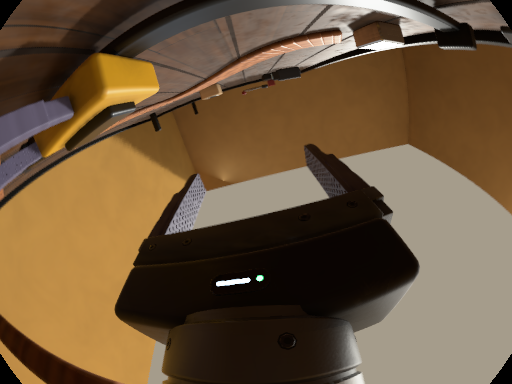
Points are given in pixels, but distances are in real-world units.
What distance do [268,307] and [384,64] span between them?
4109 mm

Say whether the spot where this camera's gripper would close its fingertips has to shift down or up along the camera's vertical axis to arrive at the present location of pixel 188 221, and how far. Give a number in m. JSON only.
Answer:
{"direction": "down", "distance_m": 0.047}

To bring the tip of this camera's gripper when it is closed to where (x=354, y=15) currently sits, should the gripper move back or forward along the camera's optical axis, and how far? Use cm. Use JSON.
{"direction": "forward", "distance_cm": 3.5}

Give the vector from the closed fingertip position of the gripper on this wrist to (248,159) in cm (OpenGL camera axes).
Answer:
(-13.0, 55.5, -302.7)

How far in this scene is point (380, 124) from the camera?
2873 mm

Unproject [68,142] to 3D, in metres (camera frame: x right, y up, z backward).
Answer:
(-0.263, 0.069, -0.151)

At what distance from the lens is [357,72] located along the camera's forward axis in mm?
2399

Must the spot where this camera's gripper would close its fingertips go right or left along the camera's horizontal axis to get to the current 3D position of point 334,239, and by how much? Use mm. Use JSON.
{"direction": "right", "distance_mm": 29}

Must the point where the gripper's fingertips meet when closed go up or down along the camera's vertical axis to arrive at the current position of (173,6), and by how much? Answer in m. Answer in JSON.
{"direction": "up", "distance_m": 0.160}

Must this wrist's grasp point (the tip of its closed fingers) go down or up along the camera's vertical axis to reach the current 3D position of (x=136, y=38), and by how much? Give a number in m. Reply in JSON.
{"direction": "up", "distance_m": 0.139}

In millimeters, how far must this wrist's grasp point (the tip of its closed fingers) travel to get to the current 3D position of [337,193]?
97

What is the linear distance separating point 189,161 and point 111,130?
6.951 feet

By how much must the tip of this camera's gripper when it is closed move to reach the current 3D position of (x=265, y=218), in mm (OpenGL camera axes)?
(7, -34, 110)

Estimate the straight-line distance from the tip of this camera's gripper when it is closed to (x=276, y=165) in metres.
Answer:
3.159

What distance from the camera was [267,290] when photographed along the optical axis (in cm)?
4.5

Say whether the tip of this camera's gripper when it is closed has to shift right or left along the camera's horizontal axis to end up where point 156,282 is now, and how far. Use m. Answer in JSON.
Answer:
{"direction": "left", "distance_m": 0.034}

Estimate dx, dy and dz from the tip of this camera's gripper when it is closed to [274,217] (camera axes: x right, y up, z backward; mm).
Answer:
(11, -34, 111)

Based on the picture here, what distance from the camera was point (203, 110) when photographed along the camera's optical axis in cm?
273.7

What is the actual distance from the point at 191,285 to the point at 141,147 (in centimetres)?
222.7

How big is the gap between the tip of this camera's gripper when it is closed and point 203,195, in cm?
5.8
